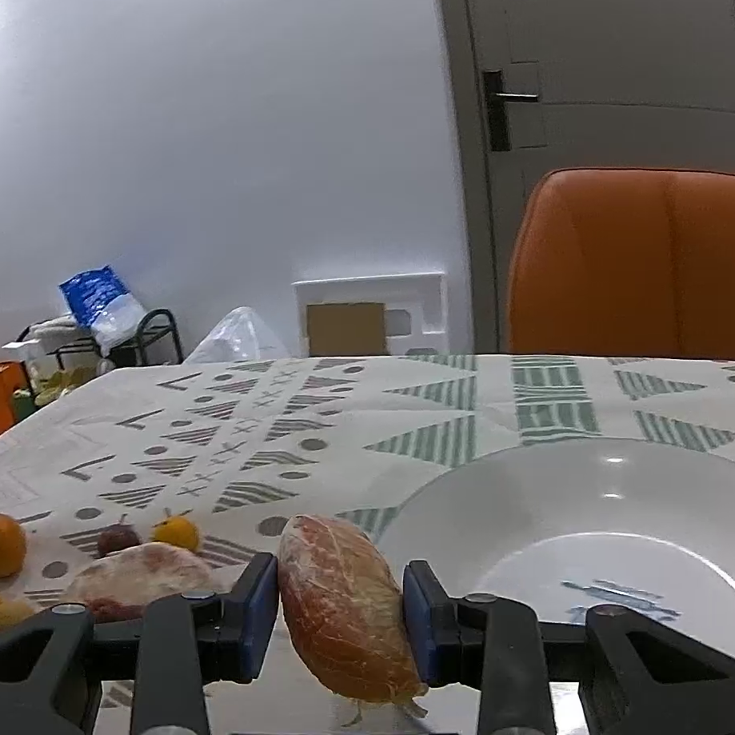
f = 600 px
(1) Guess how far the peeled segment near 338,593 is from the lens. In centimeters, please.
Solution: 11.9 cm
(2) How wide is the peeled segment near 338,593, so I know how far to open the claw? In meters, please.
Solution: 0.024 m
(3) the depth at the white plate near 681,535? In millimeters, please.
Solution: 257 mm
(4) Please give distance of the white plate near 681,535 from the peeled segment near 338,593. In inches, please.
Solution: 8.6 in
